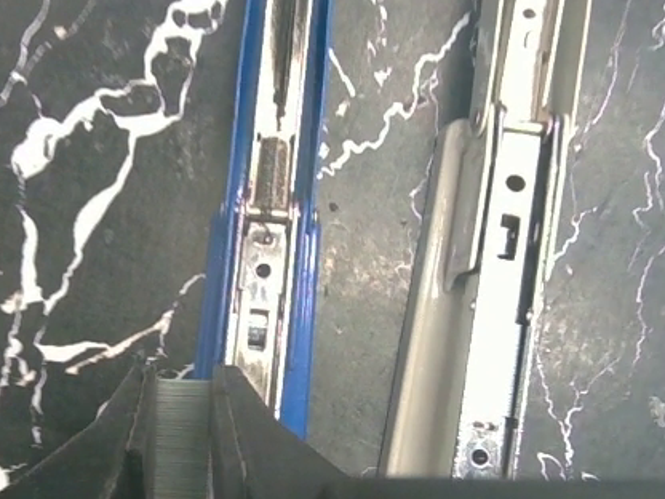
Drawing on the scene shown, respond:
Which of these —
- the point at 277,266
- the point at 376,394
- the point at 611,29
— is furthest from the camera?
the point at 611,29

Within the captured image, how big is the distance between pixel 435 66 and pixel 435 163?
0.102 feet

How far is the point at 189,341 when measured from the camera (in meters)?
0.20

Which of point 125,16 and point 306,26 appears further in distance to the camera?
point 125,16

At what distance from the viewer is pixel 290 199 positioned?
18.6 cm

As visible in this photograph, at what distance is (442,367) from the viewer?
0.20 meters

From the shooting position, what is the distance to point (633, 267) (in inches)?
8.70

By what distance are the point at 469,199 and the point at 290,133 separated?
2.02 inches

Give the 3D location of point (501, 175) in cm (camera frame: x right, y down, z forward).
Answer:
(4.3, -1.9, 19.4)

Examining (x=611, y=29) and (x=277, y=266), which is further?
(x=611, y=29)

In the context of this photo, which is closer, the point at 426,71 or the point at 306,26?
the point at 306,26

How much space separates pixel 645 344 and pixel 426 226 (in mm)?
71

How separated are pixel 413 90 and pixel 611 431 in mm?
115

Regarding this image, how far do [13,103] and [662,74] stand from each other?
7.78 inches

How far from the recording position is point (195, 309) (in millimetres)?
205

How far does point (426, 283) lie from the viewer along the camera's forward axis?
207mm

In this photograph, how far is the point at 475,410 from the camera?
0.18m

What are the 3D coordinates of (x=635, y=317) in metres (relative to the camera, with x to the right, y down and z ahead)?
(0.085, 0.020, 0.219)

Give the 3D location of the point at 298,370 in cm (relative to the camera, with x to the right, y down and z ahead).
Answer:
(-1.0, 3.3, 18.9)

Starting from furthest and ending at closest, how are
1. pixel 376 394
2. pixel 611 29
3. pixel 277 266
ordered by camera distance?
pixel 611 29 > pixel 376 394 > pixel 277 266

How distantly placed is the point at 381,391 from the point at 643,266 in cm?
8.4

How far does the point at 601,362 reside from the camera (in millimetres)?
216

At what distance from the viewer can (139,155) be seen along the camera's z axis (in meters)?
0.21
